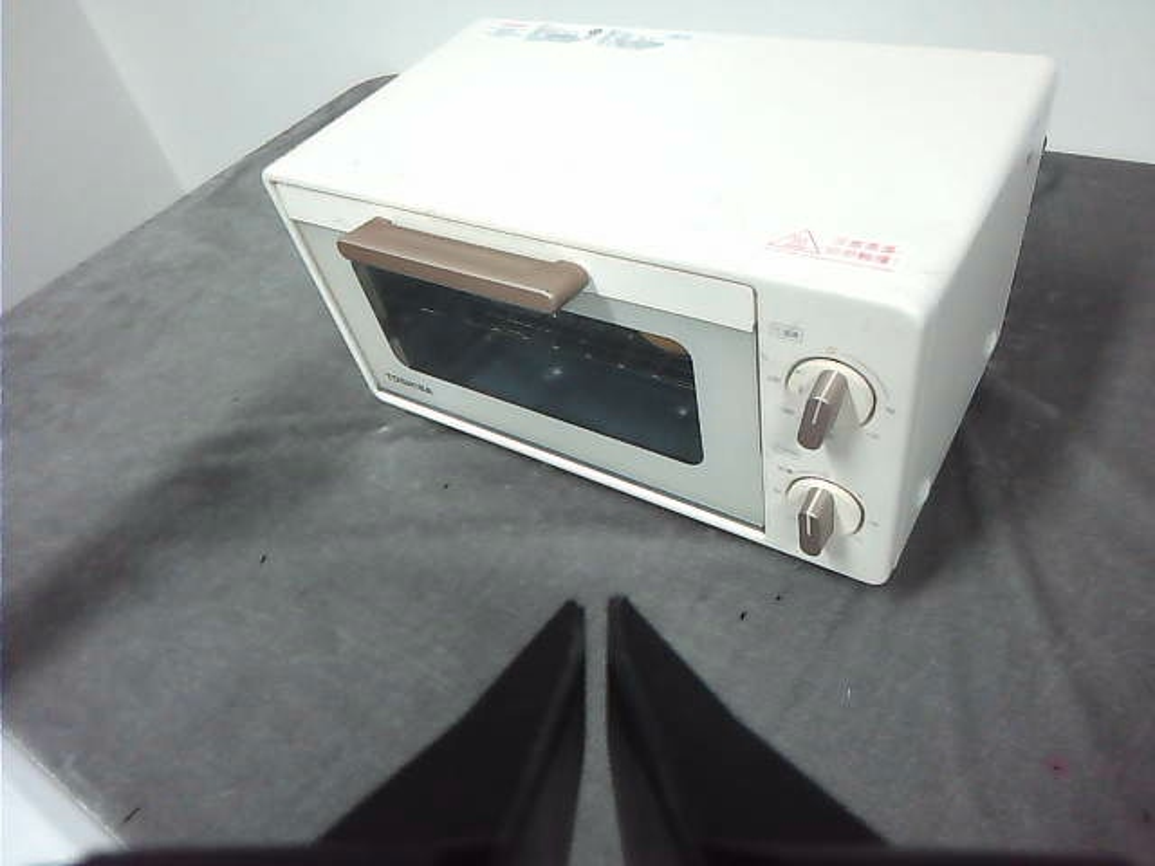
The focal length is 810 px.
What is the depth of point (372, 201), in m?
0.41
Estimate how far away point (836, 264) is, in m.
0.30
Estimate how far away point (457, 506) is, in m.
0.53
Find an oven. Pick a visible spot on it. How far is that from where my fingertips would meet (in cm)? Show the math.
Where the fingertips would meet: at (598, 625), depth: about 12.3 cm
Oven: at (686, 237), depth: about 33.5 cm
Forward = object depth - fingertip depth = 33.5 - 12.3 = 21.2 cm
Right of the fingertips: about 3.8 cm
Down from the fingertips: about -10.9 cm
Straight-line distance = sqrt(forward^2 + right^2 + down^2) = sqrt(21.2^2 + 3.8^2 + (-10.9)^2) = 24.1 cm
